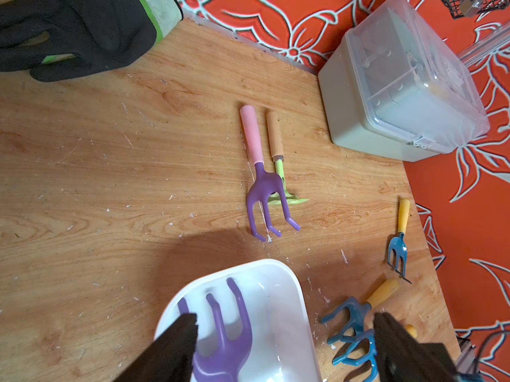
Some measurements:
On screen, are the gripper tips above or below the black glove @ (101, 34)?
below

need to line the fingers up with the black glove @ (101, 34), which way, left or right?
left

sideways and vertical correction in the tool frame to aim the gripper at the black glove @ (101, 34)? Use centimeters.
21.8 cm left; 12.7 cm up

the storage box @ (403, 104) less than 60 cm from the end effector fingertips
yes

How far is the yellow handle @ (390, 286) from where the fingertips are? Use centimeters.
44.9 cm

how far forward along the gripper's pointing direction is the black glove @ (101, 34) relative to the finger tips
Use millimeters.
261 mm

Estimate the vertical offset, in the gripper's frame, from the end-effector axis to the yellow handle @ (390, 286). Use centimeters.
27.9 cm down

